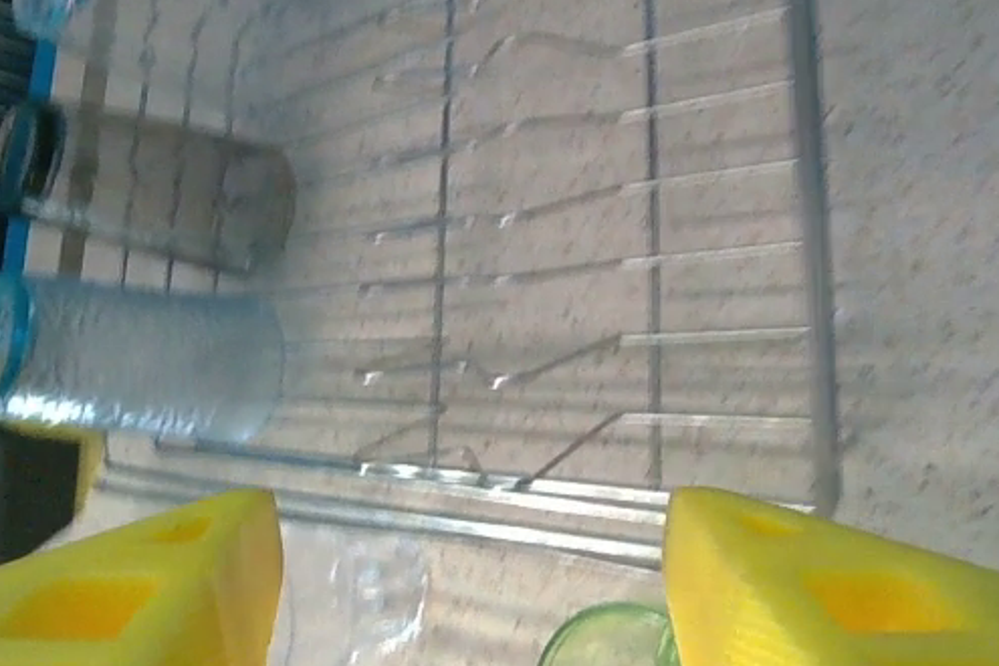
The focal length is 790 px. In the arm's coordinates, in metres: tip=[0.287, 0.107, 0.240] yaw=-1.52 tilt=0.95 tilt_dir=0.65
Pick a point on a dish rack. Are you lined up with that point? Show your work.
Dish rack: at (525, 59)
Spot straight below the gripper: (891, 480)
Offset right in the picture ~ -0.139 m
Offset up in the picture ~ 0.203 m
Picture right, in the arm's axes = (cos(yaw), sin(yaw)) = (cos(-1.52), sin(-1.52)) = (0.051, -0.999)
Picture up, in the arm's axes = (-sin(yaw), cos(yaw)) = (0.999, 0.051)
Move = offset right * picture right + offset up * picture up = -0.139 * (0.051, -0.999) + 0.203 * (0.999, 0.051) = (0.196, 0.149) m
Target = tip + move = (0.287, 0.107) + (0.196, 0.149) = (0.483, 0.256) m
Distance to move = sqrt(0.196**2 + 0.149**2) = 0.246 m
Lined up (within 0.02 m)? 0.246 >= 0.02, so no
